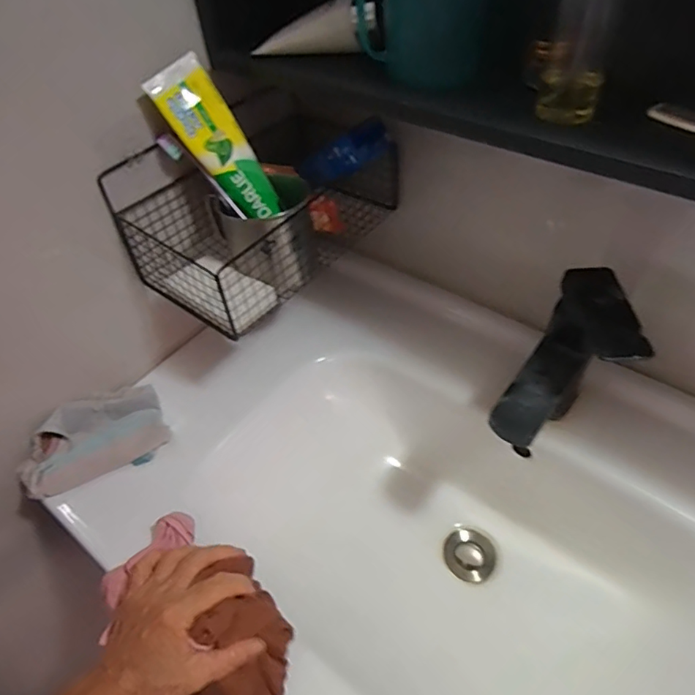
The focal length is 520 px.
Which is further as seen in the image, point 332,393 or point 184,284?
point 332,393

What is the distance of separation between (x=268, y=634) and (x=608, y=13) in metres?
0.500

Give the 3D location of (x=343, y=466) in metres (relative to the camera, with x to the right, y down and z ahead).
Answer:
(-0.005, 0.142, 0.622)

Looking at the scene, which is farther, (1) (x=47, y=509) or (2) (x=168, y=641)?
(1) (x=47, y=509)

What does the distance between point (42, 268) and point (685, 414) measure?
2.371 ft

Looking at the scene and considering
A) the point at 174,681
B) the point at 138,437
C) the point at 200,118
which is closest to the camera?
the point at 174,681

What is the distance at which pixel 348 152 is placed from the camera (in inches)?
19.84

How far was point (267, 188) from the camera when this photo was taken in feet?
1.745

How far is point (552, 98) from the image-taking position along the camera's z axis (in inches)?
14.27

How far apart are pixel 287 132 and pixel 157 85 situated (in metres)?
0.187

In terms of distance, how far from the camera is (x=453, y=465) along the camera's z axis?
0.635 m

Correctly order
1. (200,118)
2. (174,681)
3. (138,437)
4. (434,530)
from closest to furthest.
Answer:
1. (174,681)
2. (200,118)
3. (138,437)
4. (434,530)

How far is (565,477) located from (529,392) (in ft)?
0.607

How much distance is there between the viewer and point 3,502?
0.558m

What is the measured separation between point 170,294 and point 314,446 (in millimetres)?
237

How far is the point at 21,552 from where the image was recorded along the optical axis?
1.884ft

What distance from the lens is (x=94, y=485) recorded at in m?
0.535

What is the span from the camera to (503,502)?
604mm

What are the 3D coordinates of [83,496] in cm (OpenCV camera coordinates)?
(-26.9, 15.2, 53.0)

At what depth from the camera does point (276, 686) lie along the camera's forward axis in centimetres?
40.0

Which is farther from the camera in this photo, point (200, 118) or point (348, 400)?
point (348, 400)

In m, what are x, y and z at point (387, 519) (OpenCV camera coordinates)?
(0.047, 0.204, 0.616)

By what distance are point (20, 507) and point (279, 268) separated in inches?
15.46
